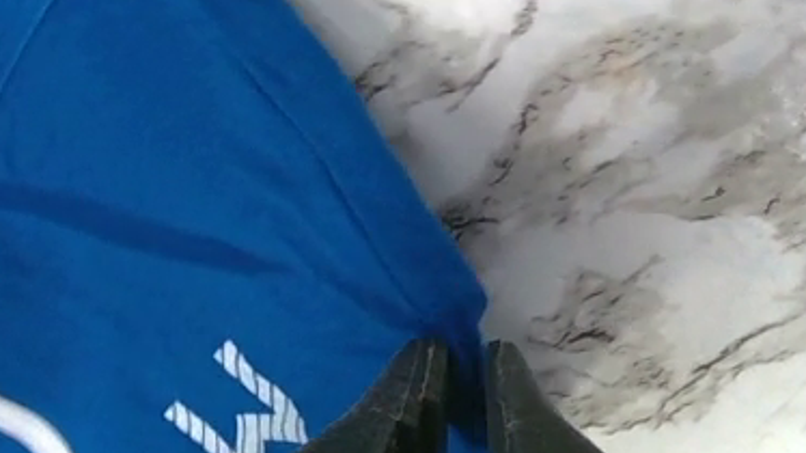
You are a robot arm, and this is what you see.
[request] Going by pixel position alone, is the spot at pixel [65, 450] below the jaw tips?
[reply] Yes.
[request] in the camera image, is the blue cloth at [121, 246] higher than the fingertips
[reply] Yes.
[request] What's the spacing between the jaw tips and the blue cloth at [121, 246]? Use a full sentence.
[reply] The blue cloth sits 9.4 centimetres from the gripper's fingertips.
